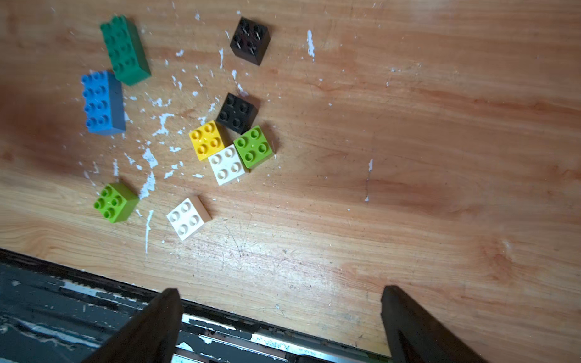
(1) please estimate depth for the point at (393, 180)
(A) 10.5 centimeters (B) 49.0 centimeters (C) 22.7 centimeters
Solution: C
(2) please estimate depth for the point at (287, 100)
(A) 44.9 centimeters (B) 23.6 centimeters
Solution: B
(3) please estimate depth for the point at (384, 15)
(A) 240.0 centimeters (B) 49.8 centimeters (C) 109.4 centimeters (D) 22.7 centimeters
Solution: D
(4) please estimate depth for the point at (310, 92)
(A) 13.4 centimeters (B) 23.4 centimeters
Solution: B
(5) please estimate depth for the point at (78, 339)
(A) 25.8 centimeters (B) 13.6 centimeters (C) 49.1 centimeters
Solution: A
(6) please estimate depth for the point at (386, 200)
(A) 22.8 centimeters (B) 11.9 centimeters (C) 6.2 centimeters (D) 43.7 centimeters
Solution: A
